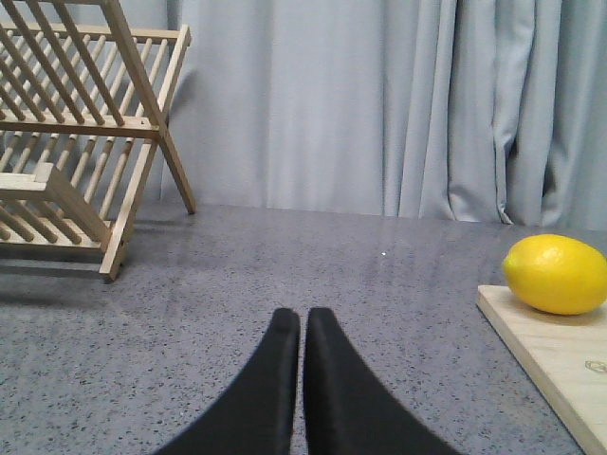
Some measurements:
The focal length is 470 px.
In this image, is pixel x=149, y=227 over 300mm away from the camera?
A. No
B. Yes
B.
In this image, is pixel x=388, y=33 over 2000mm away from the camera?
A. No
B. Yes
A.
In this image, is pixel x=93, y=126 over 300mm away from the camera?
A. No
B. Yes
B.
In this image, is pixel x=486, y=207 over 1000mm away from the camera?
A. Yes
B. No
B.
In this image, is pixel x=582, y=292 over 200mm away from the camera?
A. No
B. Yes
B.
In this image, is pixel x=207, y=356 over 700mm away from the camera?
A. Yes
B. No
B.
